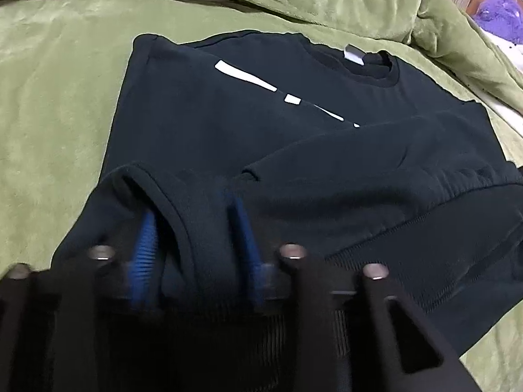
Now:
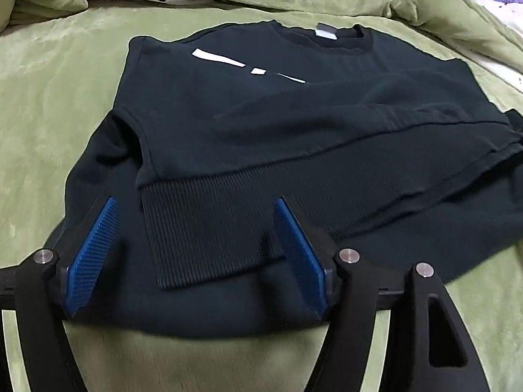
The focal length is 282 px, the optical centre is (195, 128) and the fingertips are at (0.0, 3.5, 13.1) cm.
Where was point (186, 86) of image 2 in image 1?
[206, 109]
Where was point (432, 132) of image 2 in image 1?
[475, 200]
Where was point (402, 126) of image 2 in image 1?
[453, 195]
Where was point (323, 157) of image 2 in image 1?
[387, 235]
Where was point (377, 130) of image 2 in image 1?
[435, 202]
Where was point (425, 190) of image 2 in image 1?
[468, 271]
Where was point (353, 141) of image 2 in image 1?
[416, 217]
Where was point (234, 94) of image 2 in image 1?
[267, 131]
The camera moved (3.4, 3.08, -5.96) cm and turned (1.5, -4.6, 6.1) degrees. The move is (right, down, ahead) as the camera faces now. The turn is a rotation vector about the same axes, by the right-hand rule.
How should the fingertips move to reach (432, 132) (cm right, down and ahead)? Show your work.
Match in image 1: (475, 200)
Lens distortion: too large to triangulate
Depth by eye ≈ 16.7 cm
Right of the camera ≈ 19.0 cm
Down from the camera ≈ 0.4 cm
Offset = (right, down, depth) − fingertips = (19.0, 0.4, 16.7) − (0.0, 3.5, 13.1) = (19.0, -3.1, 3.6) cm
Would closing now pinch that exact spot? no
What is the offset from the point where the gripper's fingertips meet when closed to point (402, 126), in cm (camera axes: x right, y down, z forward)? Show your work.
Match in image 1: (453, 195)
Lens distortion: too large to triangulate
Depth by eye ≈ 17.3 cm
Right of the camera ≈ 15.7 cm
Down from the camera ≈ -0.1 cm
Offset = (right, down, depth) − fingertips = (15.7, -0.1, 17.3) − (0.0, 3.5, 13.1) = (15.7, -3.6, 4.2) cm
Would closing now pinch that exact spot? no
